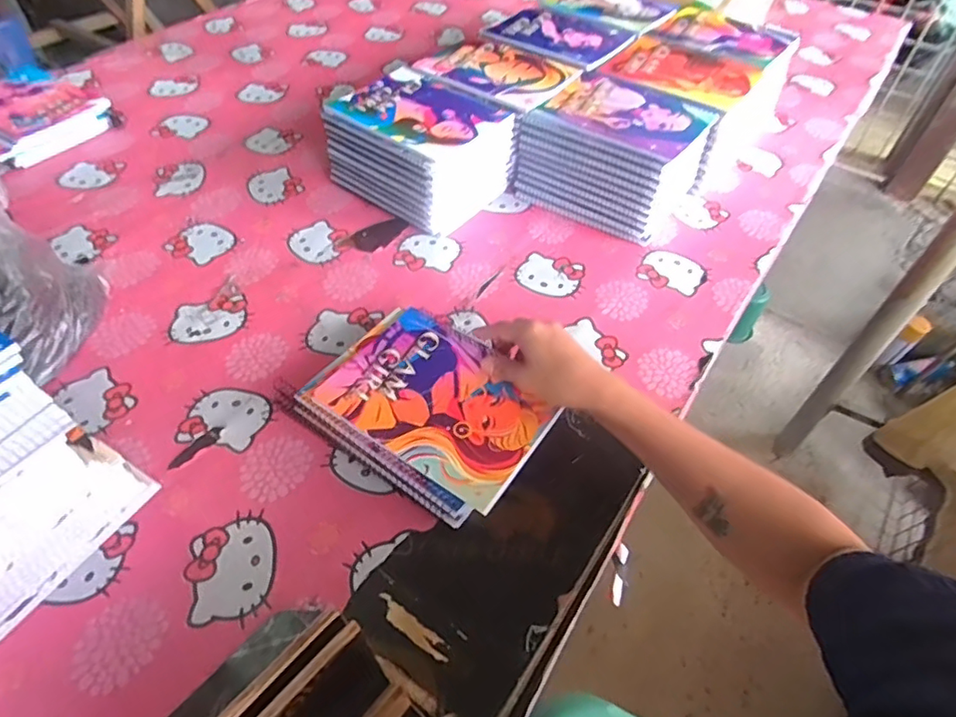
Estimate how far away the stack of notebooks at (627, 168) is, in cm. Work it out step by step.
Endpoints: (519, 119), (695, 184)
Real size ≈ 25.2 cm
Size in the image = √((695 - 519)² + (184 - 119)²) = 188 px
Focal length ≈ 570 px
Distance = focal length · real size / size in the image = 570 · 25.2 / 188 = 76.4 cm
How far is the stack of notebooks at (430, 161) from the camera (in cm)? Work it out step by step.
Endpoints: (322, 108), (507, 186)
Real size ≈ 27.2 cm
Size in the image = √((507 - 322)² + (186 - 108)²) = 201 px
Distance = focal length · real size / size in the image = 570 · 27.2 / 201 = 77.1 cm
